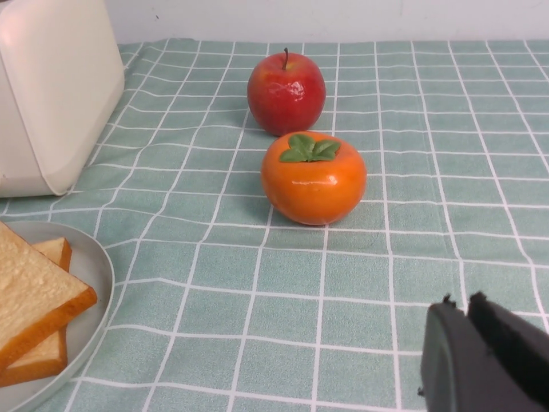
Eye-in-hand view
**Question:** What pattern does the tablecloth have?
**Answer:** A grid of white lines

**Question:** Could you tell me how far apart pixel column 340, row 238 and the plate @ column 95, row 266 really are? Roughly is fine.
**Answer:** 0.19 metres

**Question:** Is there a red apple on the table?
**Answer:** Yes, there is a red apple on the table.

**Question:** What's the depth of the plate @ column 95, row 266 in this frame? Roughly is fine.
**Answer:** 0.39 metres

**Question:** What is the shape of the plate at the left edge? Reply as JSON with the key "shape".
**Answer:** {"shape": "round"}

